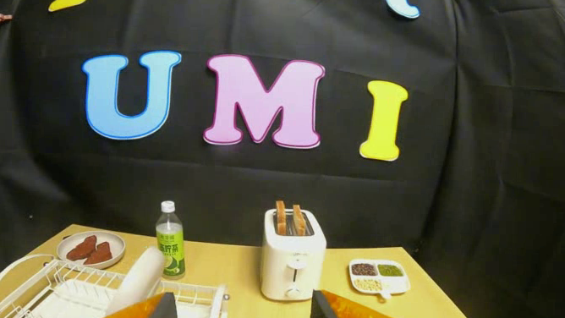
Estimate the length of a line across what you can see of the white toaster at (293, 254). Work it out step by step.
Physical size ≈ 11.9 cm
Endpoints: (262, 253), (324, 256)
Size in the image = √((324 - 262)² + (256 - 253)²) = 62 px
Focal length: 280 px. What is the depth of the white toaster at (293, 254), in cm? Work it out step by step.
Distance from the camera = focal length × physical size / size in the image = 280 × 11.9 / 62 = 53.7 cm
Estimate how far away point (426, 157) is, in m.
0.858
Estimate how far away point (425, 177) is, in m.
0.878
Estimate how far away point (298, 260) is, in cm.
50.0
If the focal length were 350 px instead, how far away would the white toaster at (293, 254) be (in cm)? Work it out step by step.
Distance from the camera = focal length × physical size / size in the image = 350 × 11.9 / 62 = 67.2 cm
